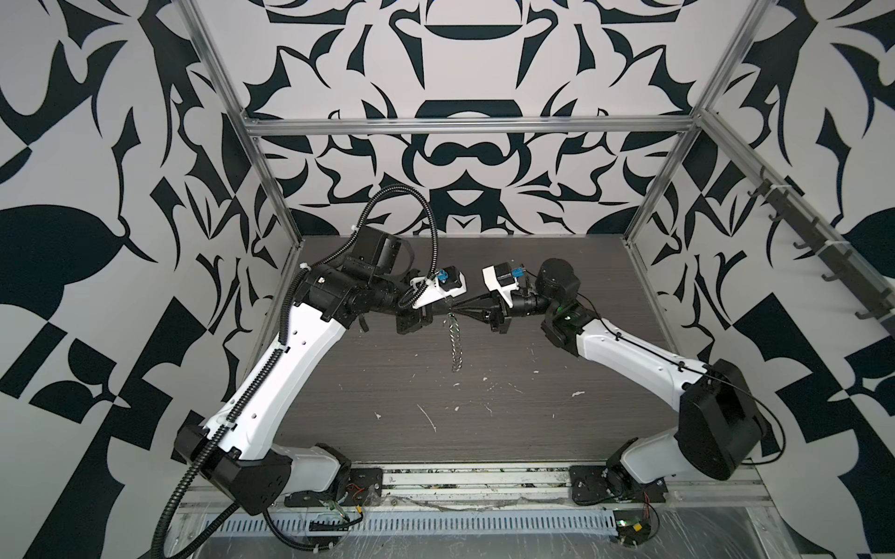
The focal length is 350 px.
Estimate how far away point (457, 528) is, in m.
0.712
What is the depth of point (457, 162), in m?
1.053
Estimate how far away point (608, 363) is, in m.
0.567
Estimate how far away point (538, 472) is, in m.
0.787
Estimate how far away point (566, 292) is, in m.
0.585
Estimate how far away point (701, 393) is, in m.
0.439
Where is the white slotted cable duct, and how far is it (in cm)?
(403, 523), 71.5 cm
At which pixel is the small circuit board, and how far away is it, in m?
(632, 527), 0.716 m
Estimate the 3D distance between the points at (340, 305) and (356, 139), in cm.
69.4
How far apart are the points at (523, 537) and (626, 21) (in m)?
1.110
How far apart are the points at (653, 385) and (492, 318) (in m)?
0.273
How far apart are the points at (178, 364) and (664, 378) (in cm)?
90.3
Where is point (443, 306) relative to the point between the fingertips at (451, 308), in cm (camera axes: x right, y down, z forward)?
-1.5, -0.6, -2.8
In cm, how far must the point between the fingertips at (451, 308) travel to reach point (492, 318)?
7.7
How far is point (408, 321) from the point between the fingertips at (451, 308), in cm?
10.8
